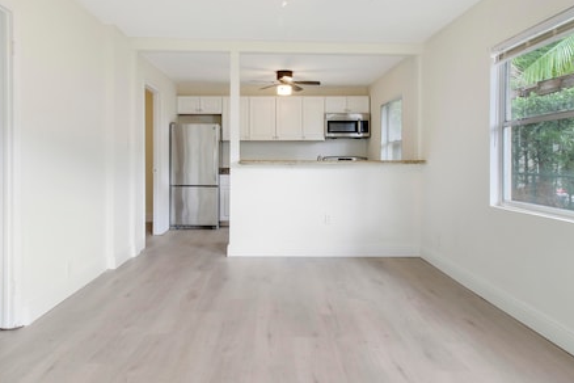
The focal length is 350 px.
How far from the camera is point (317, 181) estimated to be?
394cm

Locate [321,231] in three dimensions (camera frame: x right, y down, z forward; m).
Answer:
(0.36, 0.43, 3.97)

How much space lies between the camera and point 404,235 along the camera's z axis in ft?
13.3

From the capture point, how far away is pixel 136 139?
3.88 m

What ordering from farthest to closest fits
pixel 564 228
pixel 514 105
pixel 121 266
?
1. pixel 121 266
2. pixel 514 105
3. pixel 564 228

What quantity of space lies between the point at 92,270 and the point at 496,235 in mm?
3278

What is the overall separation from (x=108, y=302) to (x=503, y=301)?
283cm

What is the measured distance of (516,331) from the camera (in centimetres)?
235

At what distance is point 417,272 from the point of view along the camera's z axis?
3504 millimetres

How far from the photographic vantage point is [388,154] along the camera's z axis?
17.4 feet

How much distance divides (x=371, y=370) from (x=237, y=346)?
72cm

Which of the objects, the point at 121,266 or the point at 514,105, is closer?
the point at 514,105

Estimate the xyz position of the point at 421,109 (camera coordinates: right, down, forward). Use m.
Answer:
(1.45, -0.91, 3.94)

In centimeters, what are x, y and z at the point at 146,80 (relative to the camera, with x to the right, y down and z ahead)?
(-177, -139, 423)

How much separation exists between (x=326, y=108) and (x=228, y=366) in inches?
181

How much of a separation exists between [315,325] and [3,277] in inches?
77.3

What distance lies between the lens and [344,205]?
399 cm

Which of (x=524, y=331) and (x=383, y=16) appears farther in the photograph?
(x=383, y=16)

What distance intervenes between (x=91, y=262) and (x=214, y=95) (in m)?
3.53

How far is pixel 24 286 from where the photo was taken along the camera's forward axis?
2188mm

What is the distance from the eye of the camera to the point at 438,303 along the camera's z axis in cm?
275

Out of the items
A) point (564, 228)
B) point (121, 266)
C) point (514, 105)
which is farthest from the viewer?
point (121, 266)

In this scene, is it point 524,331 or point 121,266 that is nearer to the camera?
point 524,331
